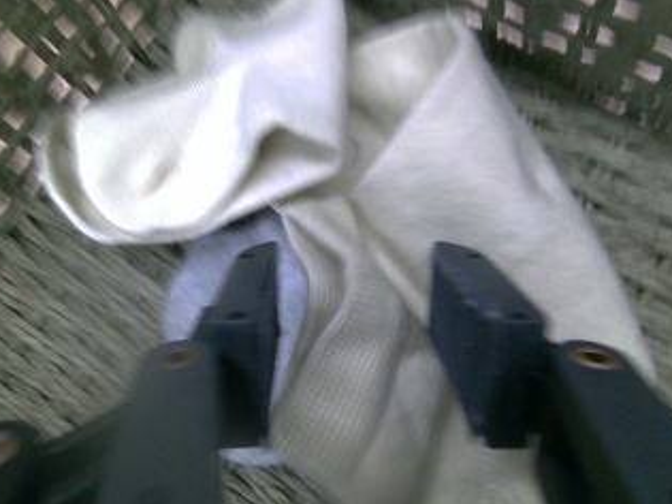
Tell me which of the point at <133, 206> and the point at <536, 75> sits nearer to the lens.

The point at <133, 206>.

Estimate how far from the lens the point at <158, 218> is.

Roughly 0.120 metres.

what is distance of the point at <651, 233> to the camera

Roughly 0.139 metres.

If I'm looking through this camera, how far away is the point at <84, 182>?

Roughly 0.127 metres.

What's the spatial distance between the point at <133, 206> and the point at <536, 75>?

Roughly 0.133 metres.

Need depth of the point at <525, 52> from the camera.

Roughly 0.150 metres.

